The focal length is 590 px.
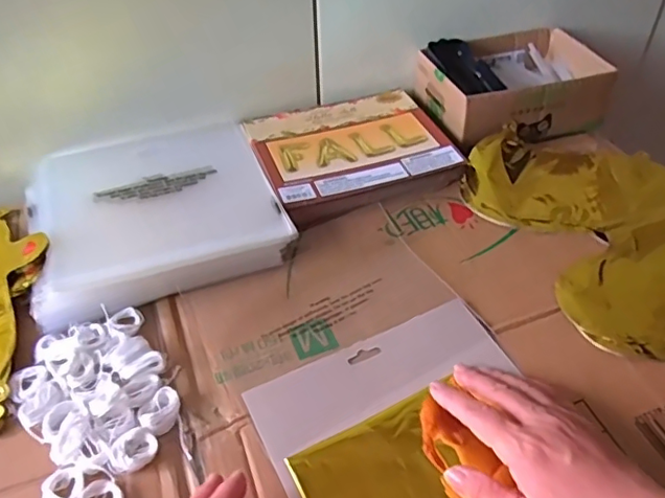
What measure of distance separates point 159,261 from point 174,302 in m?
0.039

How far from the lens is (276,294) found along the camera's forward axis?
0.518 metres

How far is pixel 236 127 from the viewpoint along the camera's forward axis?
0.664 m

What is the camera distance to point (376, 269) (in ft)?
1.727

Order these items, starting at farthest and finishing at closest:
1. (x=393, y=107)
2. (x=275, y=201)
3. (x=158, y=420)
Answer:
(x=393, y=107)
(x=275, y=201)
(x=158, y=420)

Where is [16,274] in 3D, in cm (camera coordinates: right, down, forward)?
(-27.1, 2.2, 51.0)

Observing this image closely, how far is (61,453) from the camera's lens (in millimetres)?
398

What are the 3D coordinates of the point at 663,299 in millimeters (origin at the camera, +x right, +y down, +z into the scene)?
(275, 42, 494)

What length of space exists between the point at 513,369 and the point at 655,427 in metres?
0.101

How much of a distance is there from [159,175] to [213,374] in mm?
241

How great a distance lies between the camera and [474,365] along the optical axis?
0.444 meters

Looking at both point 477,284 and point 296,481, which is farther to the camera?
point 477,284

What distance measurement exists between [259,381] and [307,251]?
0.487 ft

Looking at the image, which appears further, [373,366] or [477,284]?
[477,284]

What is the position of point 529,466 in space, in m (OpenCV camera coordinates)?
(0.115, 0.126, 0.346)

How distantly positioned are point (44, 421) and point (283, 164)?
1.046ft

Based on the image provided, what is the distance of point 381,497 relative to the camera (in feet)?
1.234

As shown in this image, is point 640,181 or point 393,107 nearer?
point 640,181

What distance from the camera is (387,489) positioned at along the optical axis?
380mm

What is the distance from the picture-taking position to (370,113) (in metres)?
0.684

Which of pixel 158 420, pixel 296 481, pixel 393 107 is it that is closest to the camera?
pixel 296 481

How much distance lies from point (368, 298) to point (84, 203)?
0.951 feet

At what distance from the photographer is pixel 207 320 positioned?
19.64 inches
